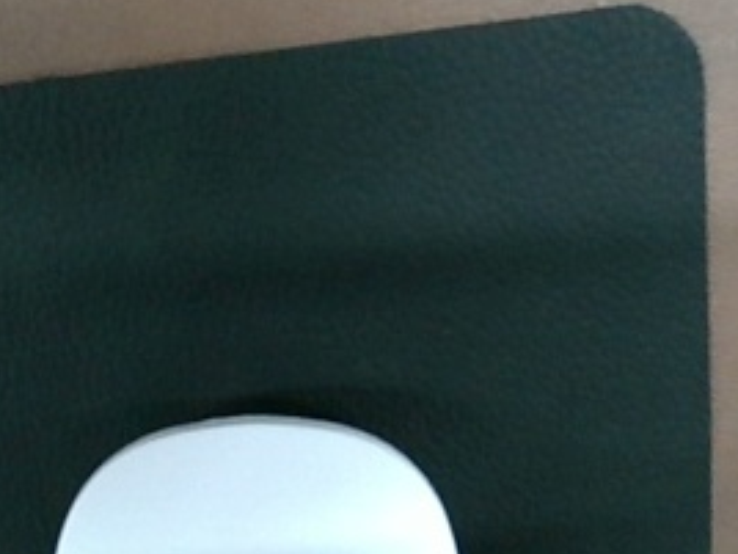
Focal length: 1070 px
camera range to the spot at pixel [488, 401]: 17 cm
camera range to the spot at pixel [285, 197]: 15 cm
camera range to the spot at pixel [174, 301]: 16 cm
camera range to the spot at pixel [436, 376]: 17 cm
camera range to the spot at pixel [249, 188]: 15 cm
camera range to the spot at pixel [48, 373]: 16 cm
